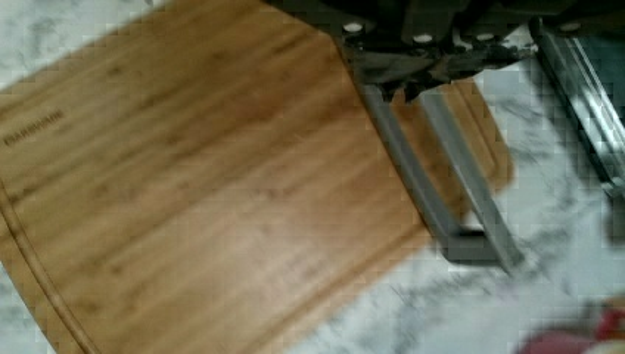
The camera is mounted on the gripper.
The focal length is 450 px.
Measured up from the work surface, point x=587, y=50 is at 43 millimetres.
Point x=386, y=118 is 26 millimetres above the work surface.
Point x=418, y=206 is 25 millimetres above the work surface.
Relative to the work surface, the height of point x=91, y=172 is 0 millimetres.
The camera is 400 millimetres above the work surface.
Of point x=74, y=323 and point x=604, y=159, point x=74, y=323 is lower.
